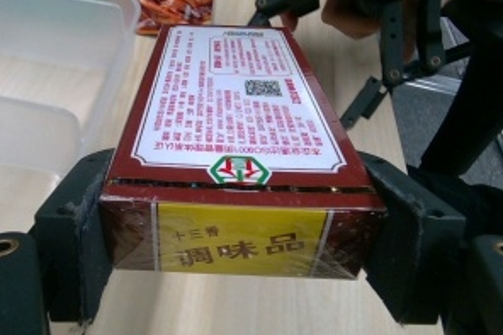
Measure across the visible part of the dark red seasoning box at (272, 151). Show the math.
True size ≈ 5.5 cm
Edge pixels: (118, 145), (357, 155)
Size in pixels = √((357 − 118)² + (155 − 145)²) = 239 px
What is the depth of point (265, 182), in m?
0.078
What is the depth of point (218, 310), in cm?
19.8
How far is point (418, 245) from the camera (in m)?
0.066
